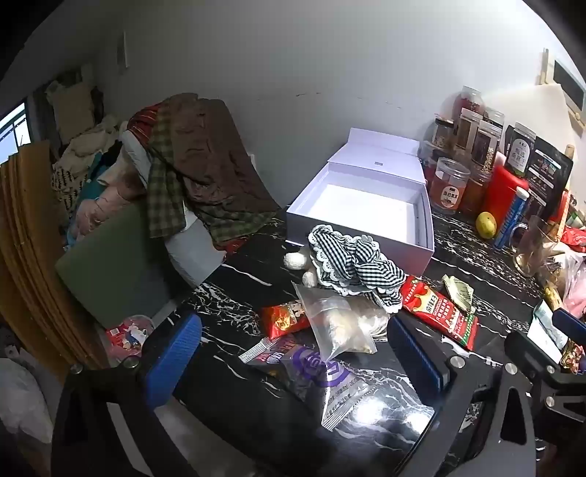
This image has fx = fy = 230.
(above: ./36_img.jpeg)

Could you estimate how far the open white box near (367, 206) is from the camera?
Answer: around 43.9 cm
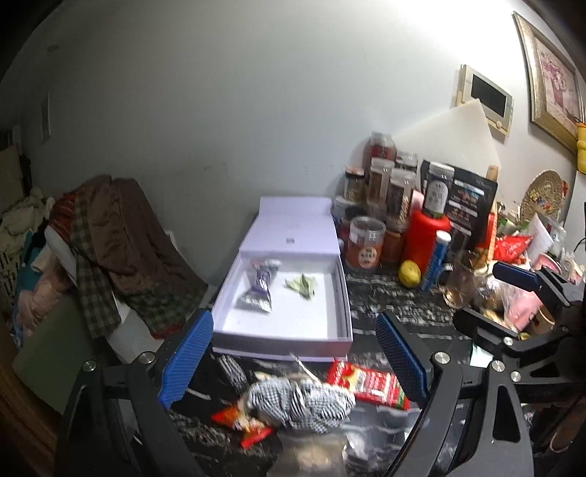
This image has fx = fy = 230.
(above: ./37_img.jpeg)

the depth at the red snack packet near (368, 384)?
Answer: around 27.6 cm
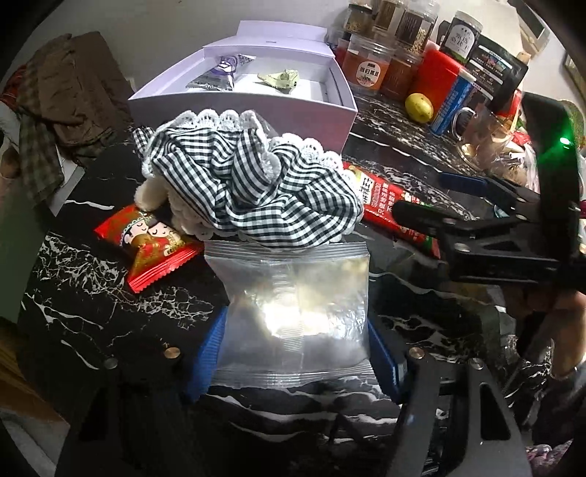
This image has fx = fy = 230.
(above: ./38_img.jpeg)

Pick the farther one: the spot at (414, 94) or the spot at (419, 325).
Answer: the spot at (414, 94)
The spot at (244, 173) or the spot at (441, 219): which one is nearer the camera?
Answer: the spot at (244, 173)
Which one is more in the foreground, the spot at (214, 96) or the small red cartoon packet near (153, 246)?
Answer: the small red cartoon packet near (153, 246)
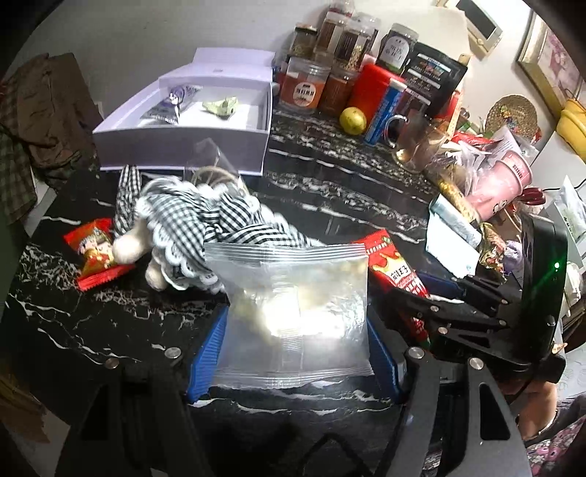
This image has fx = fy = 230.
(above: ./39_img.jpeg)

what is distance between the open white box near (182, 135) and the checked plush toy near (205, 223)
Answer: around 14.5 cm
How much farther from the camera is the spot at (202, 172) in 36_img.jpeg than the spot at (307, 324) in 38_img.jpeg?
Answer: 61.1 cm
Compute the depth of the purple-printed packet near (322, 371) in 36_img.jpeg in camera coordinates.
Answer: around 17.2 cm
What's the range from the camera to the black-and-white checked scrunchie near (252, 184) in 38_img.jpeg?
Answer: around 9.2 cm
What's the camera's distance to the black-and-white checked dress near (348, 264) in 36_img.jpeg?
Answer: around 22.0 cm
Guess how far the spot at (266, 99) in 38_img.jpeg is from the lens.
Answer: around 15.8 cm
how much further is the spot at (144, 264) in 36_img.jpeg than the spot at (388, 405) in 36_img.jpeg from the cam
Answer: around 67.5 cm
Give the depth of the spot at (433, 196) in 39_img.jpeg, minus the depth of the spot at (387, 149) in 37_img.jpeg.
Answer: -17.2 cm
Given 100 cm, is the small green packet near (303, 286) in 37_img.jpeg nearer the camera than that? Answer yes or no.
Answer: yes
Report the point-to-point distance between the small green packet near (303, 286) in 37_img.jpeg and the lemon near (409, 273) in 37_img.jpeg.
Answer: around 23.8 cm
